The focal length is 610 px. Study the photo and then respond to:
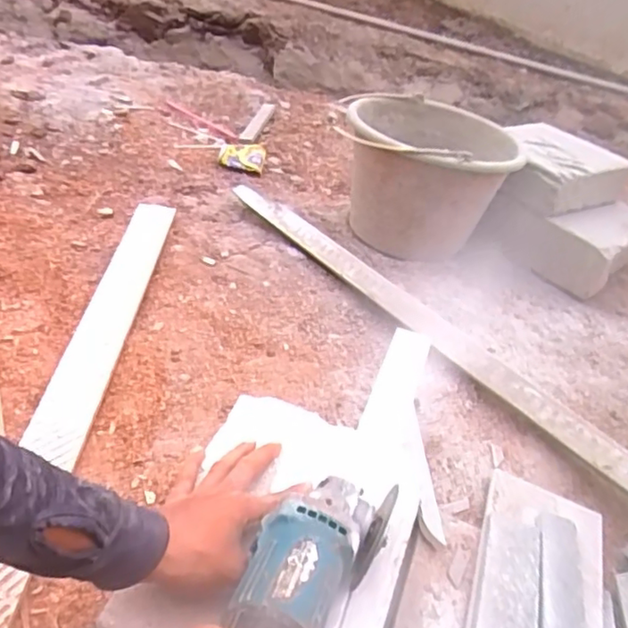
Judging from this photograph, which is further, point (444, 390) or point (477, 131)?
point (477, 131)

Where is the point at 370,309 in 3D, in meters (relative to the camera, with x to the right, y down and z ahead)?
(0.081, -0.007, 0.878)

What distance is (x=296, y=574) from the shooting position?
383mm

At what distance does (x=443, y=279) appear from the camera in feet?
3.16

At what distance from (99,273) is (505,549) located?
0.64 metres

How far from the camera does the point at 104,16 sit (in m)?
2.28

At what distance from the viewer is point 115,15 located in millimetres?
2260

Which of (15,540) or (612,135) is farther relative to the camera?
(612,135)

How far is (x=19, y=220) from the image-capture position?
1.01m

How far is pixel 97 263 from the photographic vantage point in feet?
2.96

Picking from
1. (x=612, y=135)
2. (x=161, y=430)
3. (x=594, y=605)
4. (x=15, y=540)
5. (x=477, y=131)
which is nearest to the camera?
(x=15, y=540)

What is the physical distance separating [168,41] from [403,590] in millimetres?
2303

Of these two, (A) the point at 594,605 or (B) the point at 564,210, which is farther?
(B) the point at 564,210

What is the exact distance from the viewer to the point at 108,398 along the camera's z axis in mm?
691

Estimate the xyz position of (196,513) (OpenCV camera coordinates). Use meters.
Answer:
(-0.084, 0.143, 0.438)

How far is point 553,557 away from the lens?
22.40 inches

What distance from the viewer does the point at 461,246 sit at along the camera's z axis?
101.4 cm

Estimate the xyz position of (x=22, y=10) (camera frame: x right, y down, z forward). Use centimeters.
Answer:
(-115.6, -120.5, 242.7)

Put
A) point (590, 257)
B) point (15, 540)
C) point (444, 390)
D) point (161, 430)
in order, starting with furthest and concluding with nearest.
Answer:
point (590, 257) → point (444, 390) → point (161, 430) → point (15, 540)

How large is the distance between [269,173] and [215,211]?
0.738 ft

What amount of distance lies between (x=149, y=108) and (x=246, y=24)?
0.96 m

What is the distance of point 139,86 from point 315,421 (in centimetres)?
124.7

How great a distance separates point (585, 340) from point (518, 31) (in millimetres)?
1787
